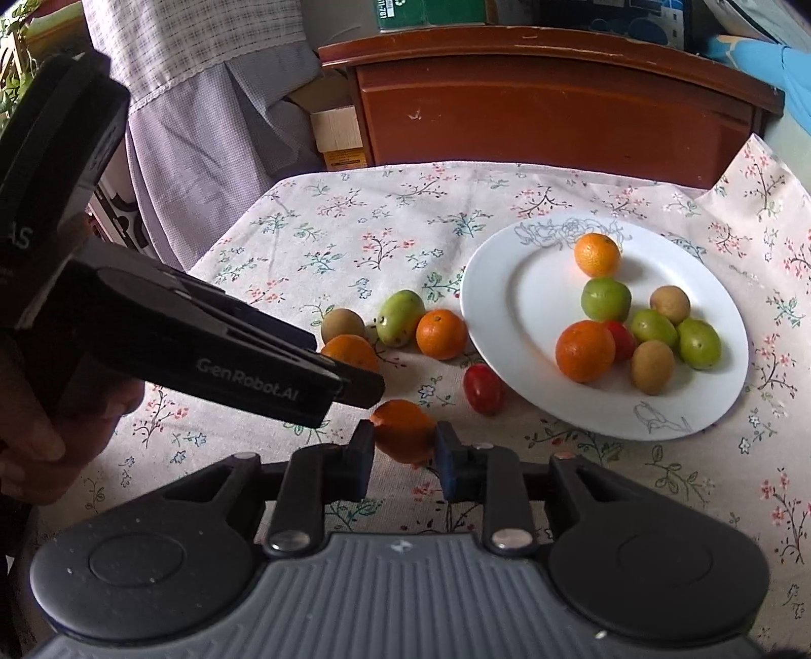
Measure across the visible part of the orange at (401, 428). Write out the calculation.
Real span: about 2.4 cm
Edge pixels: (398, 462), (405, 400)
Span in the image = sqrt((405 - 398)^2 + (462 - 400)^2) = 62 px
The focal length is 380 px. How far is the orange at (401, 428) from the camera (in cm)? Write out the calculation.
Distance = focal length * real span / span in the image = 380 * 2.4 / 62 = 14.7 cm
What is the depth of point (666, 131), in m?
0.257
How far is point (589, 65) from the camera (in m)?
0.242
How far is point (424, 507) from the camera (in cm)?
16.1
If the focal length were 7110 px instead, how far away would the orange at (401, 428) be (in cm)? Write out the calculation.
Distance = focal length * real span / span in the image = 7110 * 2.4 / 62 = 275.2 cm
